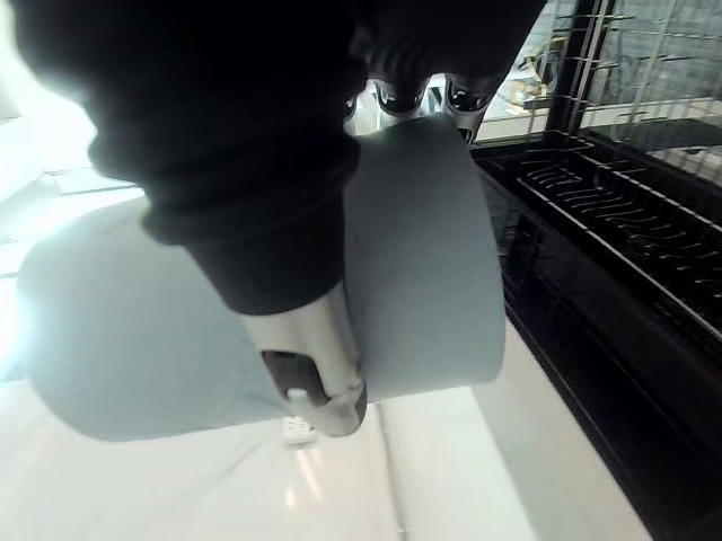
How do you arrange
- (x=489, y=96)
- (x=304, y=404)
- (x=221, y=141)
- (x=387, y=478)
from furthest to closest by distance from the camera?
(x=387, y=478) > (x=489, y=96) > (x=304, y=404) > (x=221, y=141)

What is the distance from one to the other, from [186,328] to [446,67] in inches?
3.97

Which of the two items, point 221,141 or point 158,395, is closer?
point 221,141

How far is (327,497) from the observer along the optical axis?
2.126 feet

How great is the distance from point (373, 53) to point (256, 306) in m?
0.066

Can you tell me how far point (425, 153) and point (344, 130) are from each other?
4.0 centimetres

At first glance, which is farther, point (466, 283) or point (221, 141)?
point (466, 283)

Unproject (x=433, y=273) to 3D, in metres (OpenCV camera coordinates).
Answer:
(0.021, -0.003, 0.085)

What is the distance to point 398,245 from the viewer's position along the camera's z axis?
0.282 feet

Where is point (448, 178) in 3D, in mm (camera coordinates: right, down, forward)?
(25, -27, 87)

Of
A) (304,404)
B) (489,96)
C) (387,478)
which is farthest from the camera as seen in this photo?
(387,478)

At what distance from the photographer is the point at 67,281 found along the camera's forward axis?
0.091m

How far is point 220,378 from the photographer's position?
0.095m

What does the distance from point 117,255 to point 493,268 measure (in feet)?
0.328

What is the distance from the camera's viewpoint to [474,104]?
118 mm

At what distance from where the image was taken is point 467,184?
88 millimetres

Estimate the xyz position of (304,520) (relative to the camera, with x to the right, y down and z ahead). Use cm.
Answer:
(-8.5, 42.8, 62.0)

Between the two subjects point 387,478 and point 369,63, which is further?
point 387,478

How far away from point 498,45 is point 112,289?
0.118 m

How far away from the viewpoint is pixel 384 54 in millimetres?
85

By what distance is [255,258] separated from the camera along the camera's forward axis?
6.2 cm

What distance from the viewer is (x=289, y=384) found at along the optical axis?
7.9 centimetres

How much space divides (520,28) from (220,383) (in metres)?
0.118
